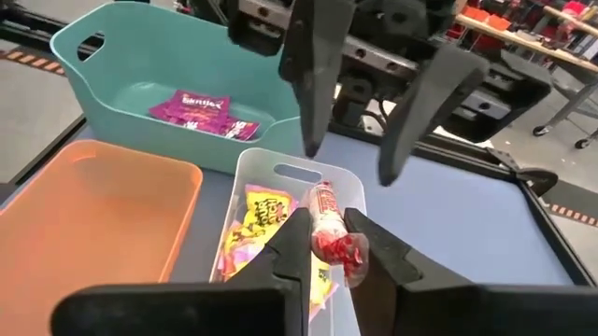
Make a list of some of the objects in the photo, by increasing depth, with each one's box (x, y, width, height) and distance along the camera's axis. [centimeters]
yellow candy bag: [218, 221, 61, 60], 27.8 cm
orange plastic bin: [0, 140, 202, 196], 31.1 cm
yellow candy bag: [243, 185, 51, 46], 34.2 cm
clear plastic bin: [210, 148, 155, 188], 34.4 cm
teal plastic basket: [50, 2, 252, 172], 40.9 cm
purple Skittles bag: [221, 116, 38, 25], 44.5 cm
purple Skittles bag: [167, 90, 63, 36], 45.3 cm

